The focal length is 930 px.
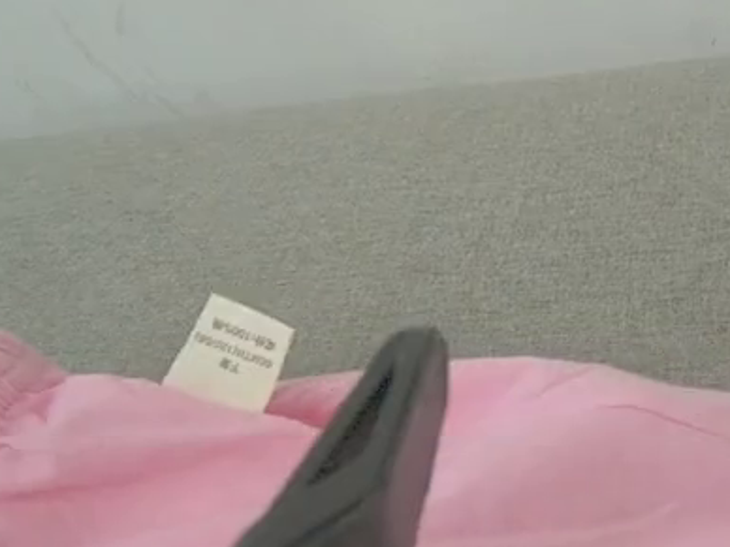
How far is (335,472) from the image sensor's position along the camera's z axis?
9.0 cm

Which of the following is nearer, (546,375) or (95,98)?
(546,375)

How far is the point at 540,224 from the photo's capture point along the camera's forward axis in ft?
1.013

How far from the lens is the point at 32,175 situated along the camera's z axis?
1.524ft

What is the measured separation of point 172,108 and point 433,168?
1.073 ft

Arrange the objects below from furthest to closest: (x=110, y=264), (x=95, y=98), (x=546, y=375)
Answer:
(x=95, y=98) > (x=110, y=264) > (x=546, y=375)

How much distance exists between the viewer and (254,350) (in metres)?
0.293

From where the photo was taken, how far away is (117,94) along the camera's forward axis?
25.85 inches

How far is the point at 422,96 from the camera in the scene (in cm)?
43.2

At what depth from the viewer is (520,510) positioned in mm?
202

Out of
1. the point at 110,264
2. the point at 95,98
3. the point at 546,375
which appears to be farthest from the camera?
the point at 95,98

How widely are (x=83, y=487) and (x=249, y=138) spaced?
0.709 feet

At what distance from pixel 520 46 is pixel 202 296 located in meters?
0.283

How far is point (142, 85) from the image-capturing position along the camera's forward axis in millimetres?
644

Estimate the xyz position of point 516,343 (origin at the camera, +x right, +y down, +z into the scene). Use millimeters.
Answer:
(43, 20, 269)

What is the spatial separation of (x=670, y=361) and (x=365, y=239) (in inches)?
4.99

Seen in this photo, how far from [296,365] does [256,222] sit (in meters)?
0.088

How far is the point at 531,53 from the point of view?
0.541 meters

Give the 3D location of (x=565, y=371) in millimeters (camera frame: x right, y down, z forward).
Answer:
(49, 25, 231)

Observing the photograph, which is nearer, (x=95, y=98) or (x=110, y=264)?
(x=110, y=264)

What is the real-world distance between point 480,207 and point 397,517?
0.247 meters

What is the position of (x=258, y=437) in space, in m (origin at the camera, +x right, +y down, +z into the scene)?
(-0.025, 0.040, 0.247)
